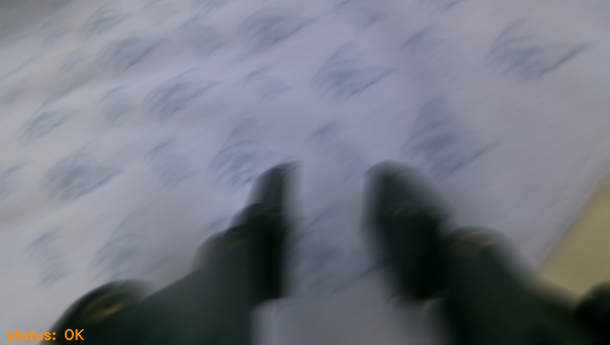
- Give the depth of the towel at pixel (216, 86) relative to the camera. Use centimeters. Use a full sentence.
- The camera's distance to the towel at pixel (216, 86) comes out to 16.5 cm.
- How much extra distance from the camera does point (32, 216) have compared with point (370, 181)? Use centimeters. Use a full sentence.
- Subtracting the depth of point (370, 181) from that of point (32, 216) gives 3.9 cm.
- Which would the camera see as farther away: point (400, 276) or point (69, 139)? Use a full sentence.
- Of point (400, 276) and point (69, 139), the one farther from the camera is point (69, 139).
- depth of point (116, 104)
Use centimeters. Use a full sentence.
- From where the picture was taken, point (116, 104) is about 17.5 cm away.
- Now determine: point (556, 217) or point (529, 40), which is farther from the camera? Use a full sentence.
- Of the pair point (556, 217) and point (529, 40), the one farther out is point (529, 40).
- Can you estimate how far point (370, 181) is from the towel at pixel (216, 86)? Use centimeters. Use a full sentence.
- Point (370, 181) lies at a distance from the towel at pixel (216, 86) of about 9.8 cm.
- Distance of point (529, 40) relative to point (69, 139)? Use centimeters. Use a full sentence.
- A straight line from point (69, 139) to point (529, 40) would be 23.5 cm long.
